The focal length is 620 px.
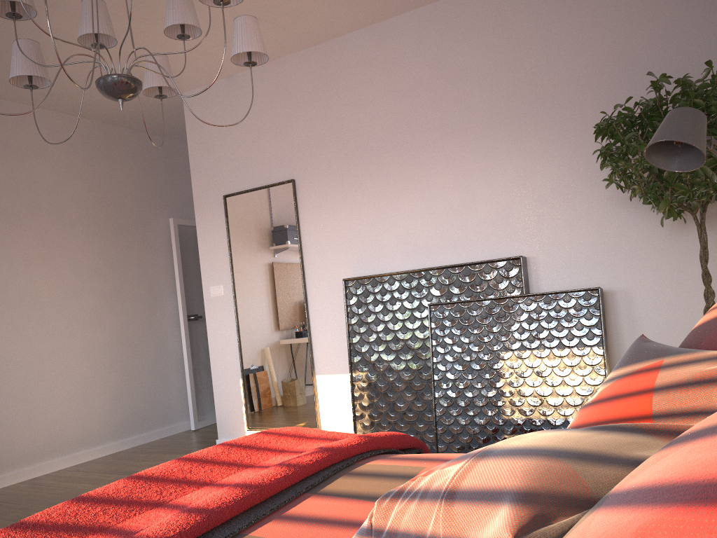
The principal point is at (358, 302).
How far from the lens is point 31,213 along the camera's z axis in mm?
4900

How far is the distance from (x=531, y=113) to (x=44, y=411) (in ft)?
13.7

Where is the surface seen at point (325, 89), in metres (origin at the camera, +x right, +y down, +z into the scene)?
(-0.23, -1.51, 4.37)

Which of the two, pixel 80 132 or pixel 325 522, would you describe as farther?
pixel 80 132

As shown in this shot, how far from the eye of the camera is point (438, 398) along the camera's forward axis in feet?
12.5

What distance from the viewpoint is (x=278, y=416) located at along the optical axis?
471 centimetres

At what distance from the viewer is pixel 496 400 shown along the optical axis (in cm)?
362

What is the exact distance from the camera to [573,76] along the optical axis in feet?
11.6

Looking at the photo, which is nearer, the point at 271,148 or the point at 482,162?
the point at 482,162

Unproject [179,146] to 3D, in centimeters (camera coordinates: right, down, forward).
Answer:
(-183, -161, 635)

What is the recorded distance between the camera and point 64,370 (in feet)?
16.5

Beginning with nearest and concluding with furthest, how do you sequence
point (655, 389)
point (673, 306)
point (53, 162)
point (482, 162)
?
1. point (655, 389)
2. point (673, 306)
3. point (482, 162)
4. point (53, 162)

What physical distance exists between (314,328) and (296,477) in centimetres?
283

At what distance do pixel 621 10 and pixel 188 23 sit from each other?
233cm

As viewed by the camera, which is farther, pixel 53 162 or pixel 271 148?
pixel 53 162

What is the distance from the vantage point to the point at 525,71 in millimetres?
3675

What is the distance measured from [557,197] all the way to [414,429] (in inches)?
66.4

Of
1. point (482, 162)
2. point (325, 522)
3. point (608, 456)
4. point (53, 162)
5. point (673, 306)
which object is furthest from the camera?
point (53, 162)

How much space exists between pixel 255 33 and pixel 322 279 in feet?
6.93

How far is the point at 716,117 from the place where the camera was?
2.69 m

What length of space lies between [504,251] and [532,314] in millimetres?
466

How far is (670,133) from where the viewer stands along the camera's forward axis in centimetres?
205

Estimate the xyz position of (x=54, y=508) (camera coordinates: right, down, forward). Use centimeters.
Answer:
(-74, 50, 152)
